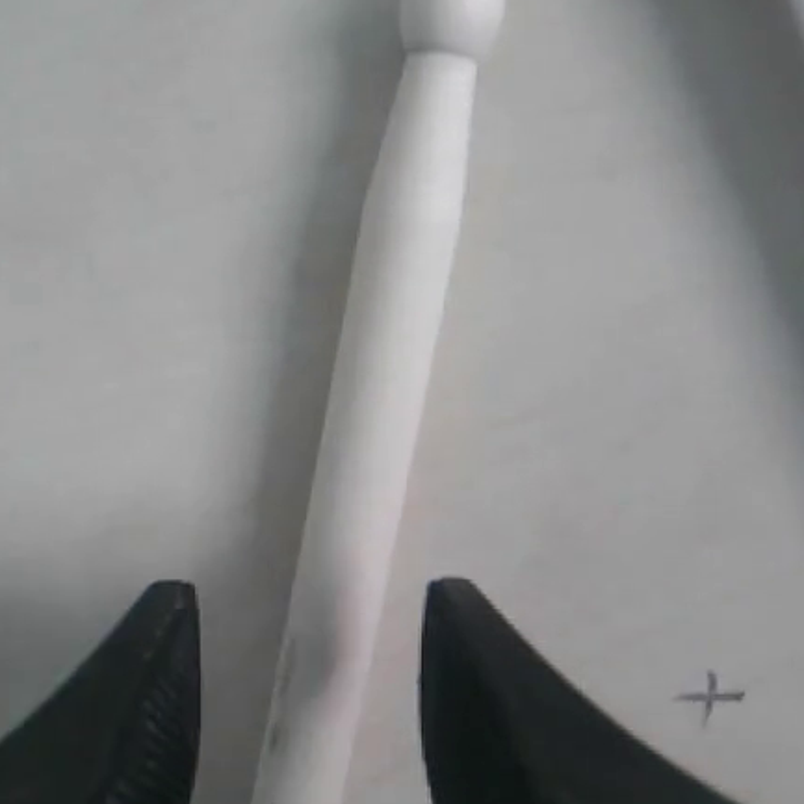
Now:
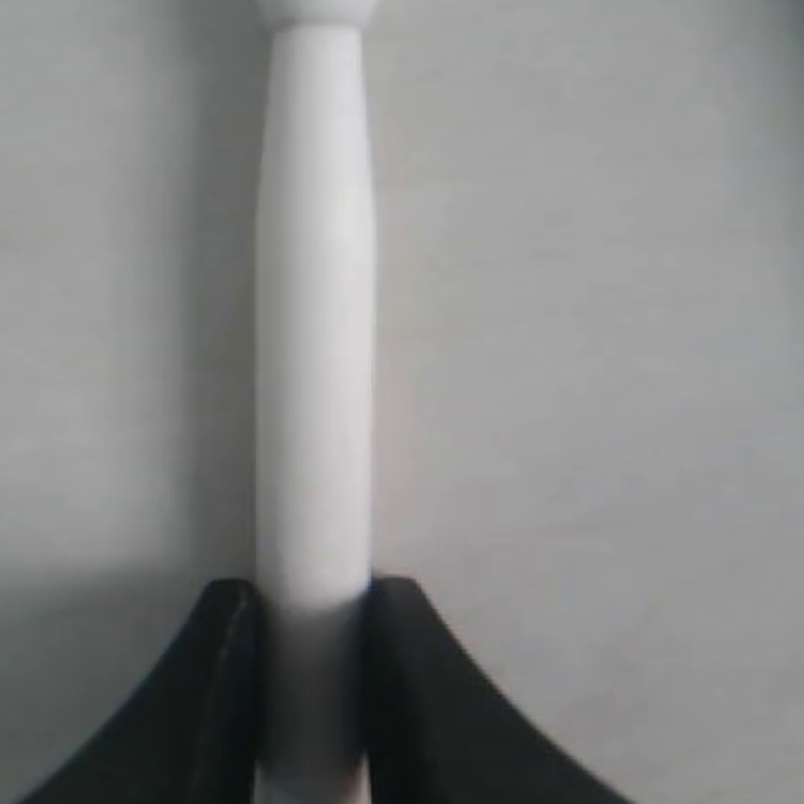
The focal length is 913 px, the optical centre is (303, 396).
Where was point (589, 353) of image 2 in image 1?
[515, 278]
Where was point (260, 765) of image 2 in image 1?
moved
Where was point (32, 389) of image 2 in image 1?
[73, 354]
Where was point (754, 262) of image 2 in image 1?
[637, 191]
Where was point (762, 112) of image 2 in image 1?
[629, 71]
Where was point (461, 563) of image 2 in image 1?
[431, 462]
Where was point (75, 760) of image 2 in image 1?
on the gripper
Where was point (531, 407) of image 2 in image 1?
[474, 327]
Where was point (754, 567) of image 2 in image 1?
[668, 440]
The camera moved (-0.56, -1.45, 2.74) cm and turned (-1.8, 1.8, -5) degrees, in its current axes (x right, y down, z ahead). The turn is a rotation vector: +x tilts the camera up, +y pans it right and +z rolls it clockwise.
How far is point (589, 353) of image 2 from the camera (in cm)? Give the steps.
In image 1: (515, 278)
Lens distortion: small
With the camera's turn undone = (515, 278) rotated by (1.8, -1.8, 5) degrees = (497, 267)
Shift in x = 497 - 589 = -92 px
Pixels from centre = 497 - 303 = 194 px
Depth = (focal length * move right - pixels from centre * move ahead) / shift = (913 * (-0.56) - 194 * 2.74) / (-92) = (-511.28 - 531.56) / (-92) = -1042.84 / (-92) = 11.3 cm
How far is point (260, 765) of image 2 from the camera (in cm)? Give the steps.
In image 1: it moved, so can't triangulate
Depth by eye ~ 11.4 cm
